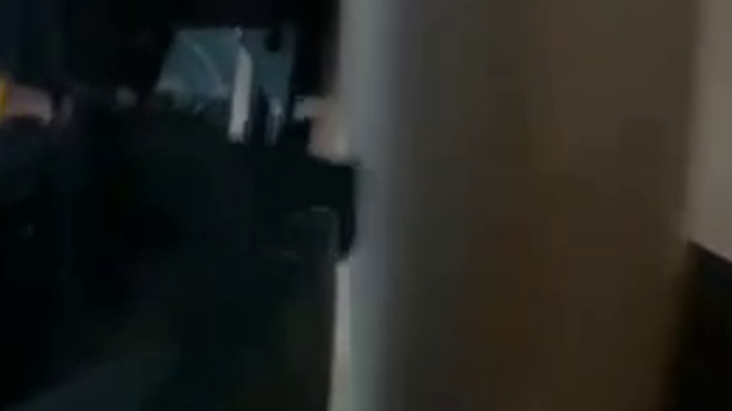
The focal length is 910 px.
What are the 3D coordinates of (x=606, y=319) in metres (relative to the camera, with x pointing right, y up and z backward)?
(0.022, -0.010, -0.085)

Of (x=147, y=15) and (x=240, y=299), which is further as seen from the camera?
(x=147, y=15)

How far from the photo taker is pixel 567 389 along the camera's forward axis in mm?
86

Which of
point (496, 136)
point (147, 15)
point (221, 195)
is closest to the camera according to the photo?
point (496, 136)

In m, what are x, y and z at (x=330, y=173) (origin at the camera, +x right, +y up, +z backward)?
(-0.008, 0.008, -0.217)

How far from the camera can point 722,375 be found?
0.077m

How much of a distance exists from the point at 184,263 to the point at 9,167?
1.70 inches

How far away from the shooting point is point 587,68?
7.6 cm

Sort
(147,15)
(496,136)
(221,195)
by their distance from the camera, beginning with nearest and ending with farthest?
(496,136), (221,195), (147,15)

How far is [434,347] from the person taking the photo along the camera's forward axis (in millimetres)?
84

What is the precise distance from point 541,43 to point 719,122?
5.99 inches

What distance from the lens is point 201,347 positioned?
73mm

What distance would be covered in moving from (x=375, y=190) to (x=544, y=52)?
0.78 inches

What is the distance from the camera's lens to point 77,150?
0.689 feet

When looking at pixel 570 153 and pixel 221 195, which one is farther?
pixel 221 195

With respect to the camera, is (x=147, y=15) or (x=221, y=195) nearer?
(x=221, y=195)

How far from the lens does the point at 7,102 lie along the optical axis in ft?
1.439

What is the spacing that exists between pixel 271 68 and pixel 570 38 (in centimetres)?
44.3

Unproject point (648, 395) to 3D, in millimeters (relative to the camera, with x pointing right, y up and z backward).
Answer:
(26, -17, -85)

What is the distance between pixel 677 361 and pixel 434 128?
0.032 meters

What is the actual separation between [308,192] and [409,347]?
13.2 centimetres

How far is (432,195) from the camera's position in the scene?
8.0 cm

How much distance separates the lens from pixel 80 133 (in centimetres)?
21.3
